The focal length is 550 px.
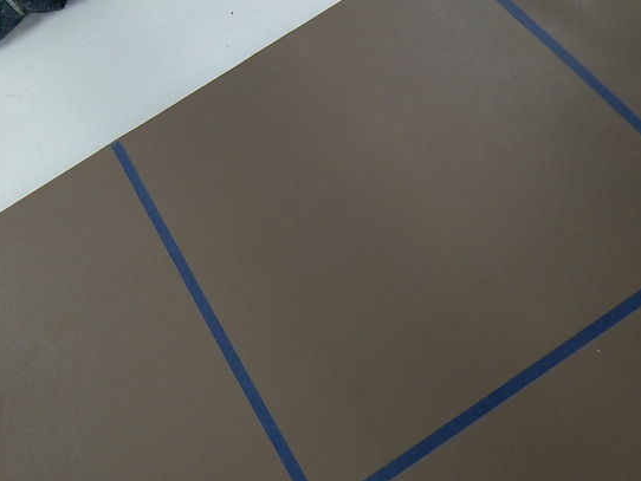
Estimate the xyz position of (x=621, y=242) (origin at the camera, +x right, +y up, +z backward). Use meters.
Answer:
(0.243, -0.002, -0.444)

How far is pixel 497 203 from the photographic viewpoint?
473 mm

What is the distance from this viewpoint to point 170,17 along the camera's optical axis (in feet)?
2.440

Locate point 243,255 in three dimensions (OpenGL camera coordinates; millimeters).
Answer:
(-70, -14, -494)

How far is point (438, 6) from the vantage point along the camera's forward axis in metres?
0.555

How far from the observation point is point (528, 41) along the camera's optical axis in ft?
1.717

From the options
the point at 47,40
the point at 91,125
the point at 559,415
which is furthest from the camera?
the point at 47,40

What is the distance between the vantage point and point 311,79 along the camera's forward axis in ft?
1.798

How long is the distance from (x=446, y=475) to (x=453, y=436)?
0.028 m

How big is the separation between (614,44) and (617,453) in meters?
0.358

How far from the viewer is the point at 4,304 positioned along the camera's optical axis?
51.5cm

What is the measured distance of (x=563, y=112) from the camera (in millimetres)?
492

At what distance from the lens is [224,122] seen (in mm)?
547

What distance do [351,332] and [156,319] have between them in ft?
0.568

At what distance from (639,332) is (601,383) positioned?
0.164 ft

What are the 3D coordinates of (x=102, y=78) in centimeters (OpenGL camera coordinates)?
(-28.8, 21.4, -72.4)

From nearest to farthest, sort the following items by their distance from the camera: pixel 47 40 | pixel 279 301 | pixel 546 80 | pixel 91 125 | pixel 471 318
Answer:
pixel 471 318 < pixel 279 301 < pixel 546 80 < pixel 91 125 < pixel 47 40

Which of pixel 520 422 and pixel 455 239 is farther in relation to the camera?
pixel 455 239

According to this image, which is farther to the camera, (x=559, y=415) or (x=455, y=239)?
(x=455, y=239)

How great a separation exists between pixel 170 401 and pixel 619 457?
0.344m

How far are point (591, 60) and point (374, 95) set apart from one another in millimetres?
201

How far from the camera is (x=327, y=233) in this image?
0.488 m

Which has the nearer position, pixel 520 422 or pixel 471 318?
pixel 520 422
